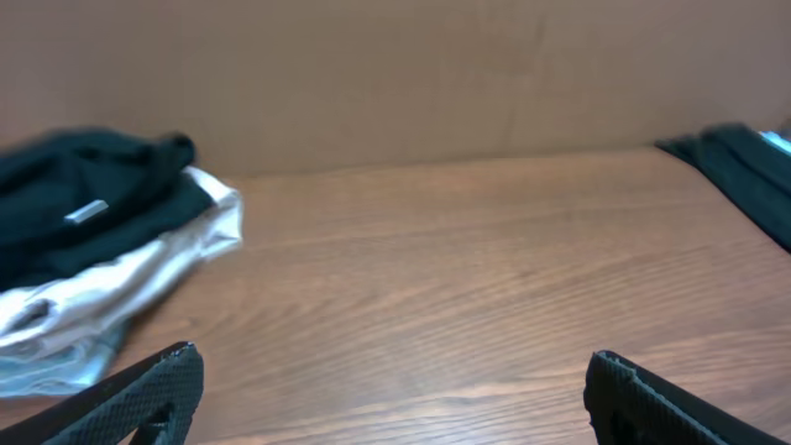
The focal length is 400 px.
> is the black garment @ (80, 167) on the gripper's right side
no
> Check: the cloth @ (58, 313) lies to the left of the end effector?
yes
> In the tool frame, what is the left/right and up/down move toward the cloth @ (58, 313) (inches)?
The alignment correction needed for the cloth @ (58, 313) in gripper coordinates is 8.9 inches left and 3.9 inches down.
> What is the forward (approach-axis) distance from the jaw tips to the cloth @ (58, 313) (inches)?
Still 5.6 inches.
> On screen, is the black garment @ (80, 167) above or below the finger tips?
In the image, the black garment @ (80, 167) is above the finger tips.
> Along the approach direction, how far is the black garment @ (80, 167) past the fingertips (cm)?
Around 27.1 centimeters forward.
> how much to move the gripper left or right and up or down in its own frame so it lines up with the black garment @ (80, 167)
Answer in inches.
It's 11.2 inches left and 1.6 inches down in the gripper's frame.
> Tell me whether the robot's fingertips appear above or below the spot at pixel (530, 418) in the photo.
In the photo, the robot's fingertips are above the spot at pixel (530, 418).
